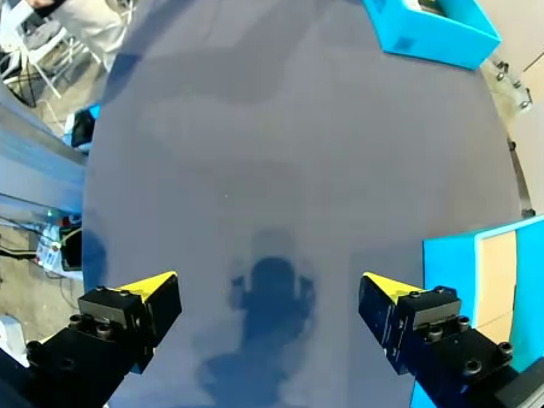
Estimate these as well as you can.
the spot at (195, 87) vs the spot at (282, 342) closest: The spot at (282, 342).
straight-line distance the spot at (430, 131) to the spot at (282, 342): 48 centimeters.
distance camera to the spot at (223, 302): 38 centimeters.
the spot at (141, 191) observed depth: 41 centimeters.
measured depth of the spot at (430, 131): 42 centimeters.
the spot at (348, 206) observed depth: 40 centimeters.
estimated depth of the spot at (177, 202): 41 centimeters.
